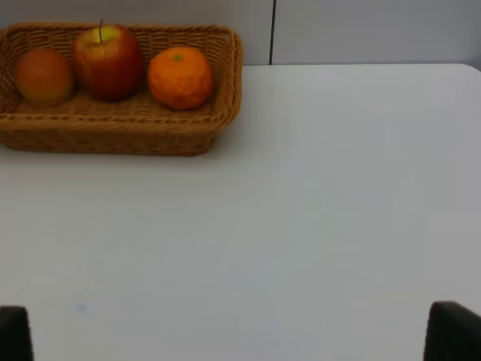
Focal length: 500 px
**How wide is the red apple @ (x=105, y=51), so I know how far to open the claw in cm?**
8.0

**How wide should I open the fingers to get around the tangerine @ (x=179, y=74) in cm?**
7.4

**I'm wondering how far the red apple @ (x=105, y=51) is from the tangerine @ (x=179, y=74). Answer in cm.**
8.6

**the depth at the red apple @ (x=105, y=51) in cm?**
56.7

